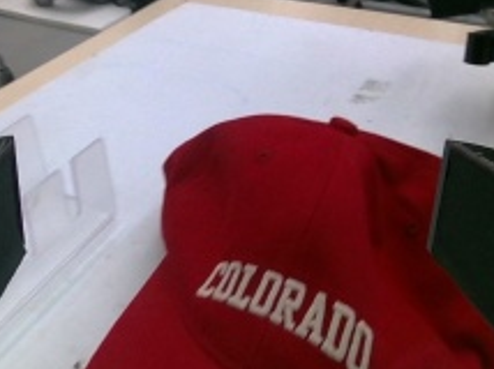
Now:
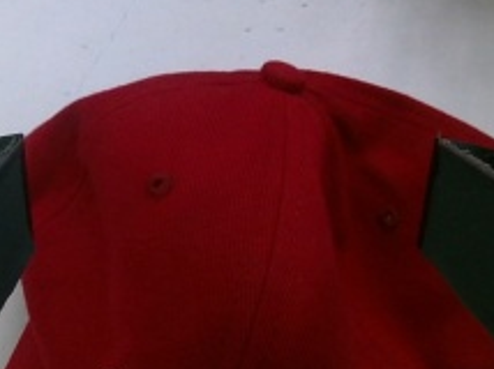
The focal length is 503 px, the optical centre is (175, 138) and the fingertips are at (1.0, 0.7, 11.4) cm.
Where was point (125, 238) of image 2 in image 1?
[239, 182]
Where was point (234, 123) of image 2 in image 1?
[309, 138]
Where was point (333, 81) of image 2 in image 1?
[378, 139]
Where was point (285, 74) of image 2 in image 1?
[343, 124]
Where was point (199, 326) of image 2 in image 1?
[280, 221]
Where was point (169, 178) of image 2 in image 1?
[270, 154]
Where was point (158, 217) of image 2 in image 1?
[260, 171]
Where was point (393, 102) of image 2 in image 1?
[419, 155]
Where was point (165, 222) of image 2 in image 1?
[264, 173]
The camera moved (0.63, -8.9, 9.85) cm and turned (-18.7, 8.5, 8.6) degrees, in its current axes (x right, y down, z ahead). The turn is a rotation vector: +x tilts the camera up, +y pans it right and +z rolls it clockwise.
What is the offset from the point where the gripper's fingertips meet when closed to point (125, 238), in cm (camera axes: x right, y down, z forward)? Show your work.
Match in image 1: (239, 182)
Lens distortion: small
Corrected for the turn = (239, 182) rotated by (18.7, -8.5, -8.6) degrees = (158, 11)
Disparity in y = 11 - 238 = -227 px
Pixels from centre = 11 - 138 = -127 px
Depth = (focal length × move down - pixels from centre × move ahead) / disparity = (503 × (-8.9) - (-127) × 9.85) / (-227) = (-4476.7 - (-1250.95)) / (-227) = -3225.75 / (-227) = 14.2 cm
Right of the camera = (x - centre x) × depth / focal length = (125 - 175) × 14.2 / 503 = -1.4 cm
Down from the camera = (y - centre y) × depth / focal length = (238 - 138) × 14.2 / 503 = 2.8 cm
From the fingertips = (right, down, depth) - fingertips = (-1.4, 2.8, 14.2) - (1.0, 0.7, 11.4) = (-2.4, 2.1, 2.8) cm
Between the fingers? no
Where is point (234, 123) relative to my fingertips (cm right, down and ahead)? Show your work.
Match in image 1: (309, 138)
Lens distortion: small
Corrected for the turn = (309, 138) rotated by (18.7, -8.5, -8.6) degrees = (223, -45)
Disparity in y = -45 - 123 = -168 px
Pixels from centre = -45 - 138 = -183 px
Depth = (focal length × move down - pixels from centre × move ahead) / disparity = (503 × (-8.9) - (-183) × 9.85) / (-168) = (-4476.7 - (-1802.55)) / (-168) = -2674.15 / (-168) = 15.9 cm
Right of the camera = (x - centre x) × depth / focal length = (234 - 175) × 15.9 / 503 = 1.9 cm
Down from the camera = (y - centre y) × depth / focal length = (123 - 138) × 15.9 / 503 = -0.5 cm
From the fingertips = (right, down, depth) - fingertips = (1.9, -0.5, 15.9) - (1.0, 0.7, 11.4) = (0.9, -1.2, 4.5) cm
Between the fingers? no
